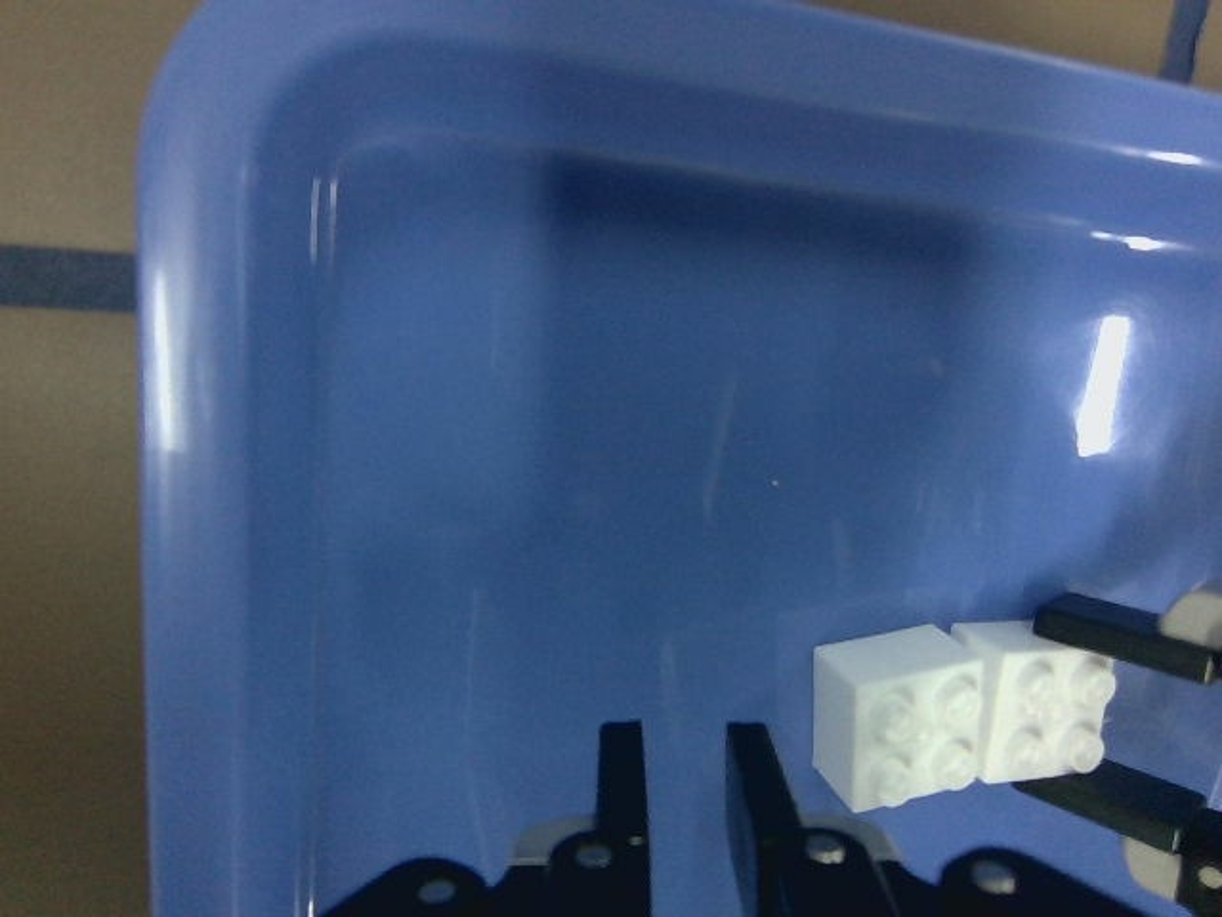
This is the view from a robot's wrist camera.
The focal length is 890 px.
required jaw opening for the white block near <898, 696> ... 3.6 centimeters
